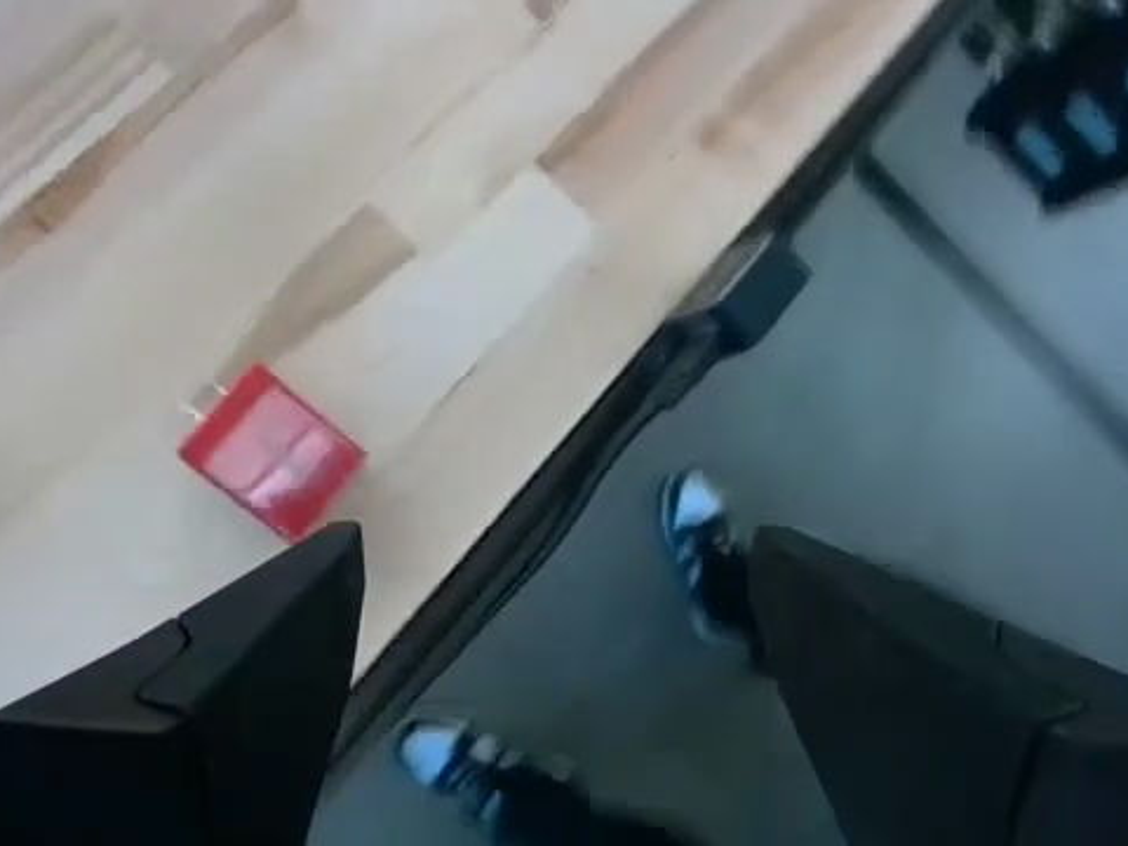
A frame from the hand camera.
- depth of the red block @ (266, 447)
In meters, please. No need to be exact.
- Roughly 0.28 m.
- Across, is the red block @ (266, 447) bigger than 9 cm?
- No.
